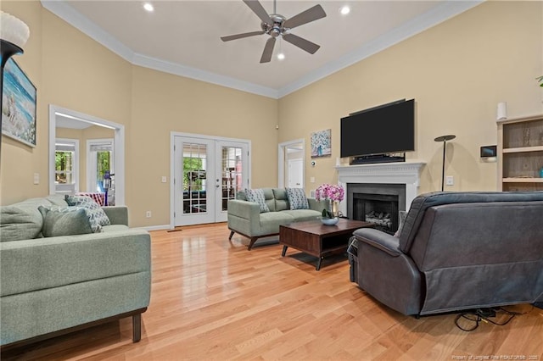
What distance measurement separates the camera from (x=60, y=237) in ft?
4.80

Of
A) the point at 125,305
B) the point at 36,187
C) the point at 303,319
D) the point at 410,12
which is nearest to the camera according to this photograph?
the point at 125,305

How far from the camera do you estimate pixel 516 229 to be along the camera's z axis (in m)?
1.67

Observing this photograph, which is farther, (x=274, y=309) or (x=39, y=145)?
(x=39, y=145)

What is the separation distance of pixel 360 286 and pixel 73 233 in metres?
2.30

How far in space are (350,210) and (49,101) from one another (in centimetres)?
509

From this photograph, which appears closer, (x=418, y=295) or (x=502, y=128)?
(x=418, y=295)

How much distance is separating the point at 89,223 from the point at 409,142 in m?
4.29

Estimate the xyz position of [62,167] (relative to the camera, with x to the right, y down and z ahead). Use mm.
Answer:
(-6379, -401, 7496)

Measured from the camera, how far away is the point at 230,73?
5.78 metres

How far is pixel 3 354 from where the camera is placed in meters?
1.51

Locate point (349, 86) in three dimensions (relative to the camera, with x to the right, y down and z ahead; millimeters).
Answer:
(1578, -1906, 4996)

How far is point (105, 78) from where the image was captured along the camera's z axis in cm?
427

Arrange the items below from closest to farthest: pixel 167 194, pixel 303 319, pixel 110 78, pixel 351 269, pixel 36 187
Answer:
pixel 303 319
pixel 351 269
pixel 36 187
pixel 110 78
pixel 167 194

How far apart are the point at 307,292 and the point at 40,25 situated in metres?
4.48

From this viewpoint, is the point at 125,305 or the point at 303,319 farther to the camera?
the point at 303,319

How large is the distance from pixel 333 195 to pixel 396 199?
1.45 m

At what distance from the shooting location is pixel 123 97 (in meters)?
4.70

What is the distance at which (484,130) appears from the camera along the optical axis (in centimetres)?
322

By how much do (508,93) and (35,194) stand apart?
5885 mm

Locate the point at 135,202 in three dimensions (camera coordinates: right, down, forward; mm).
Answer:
(-2725, 450, 4918)

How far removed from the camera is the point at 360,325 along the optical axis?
1792 millimetres

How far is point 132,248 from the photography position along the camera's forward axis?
1.57 metres
